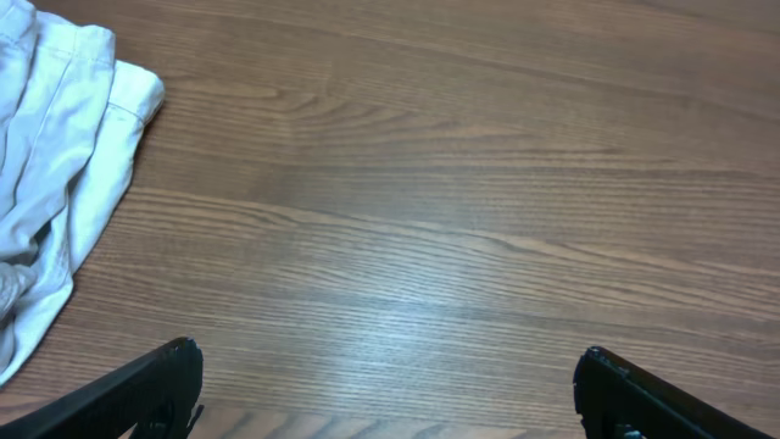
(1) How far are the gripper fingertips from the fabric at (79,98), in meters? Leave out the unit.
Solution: 0.328
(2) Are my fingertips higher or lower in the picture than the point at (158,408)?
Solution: higher
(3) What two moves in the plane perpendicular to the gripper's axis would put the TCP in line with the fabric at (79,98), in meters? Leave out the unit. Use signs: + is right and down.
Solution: [-0.232, -0.026]
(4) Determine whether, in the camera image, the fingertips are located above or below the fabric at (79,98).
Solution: below
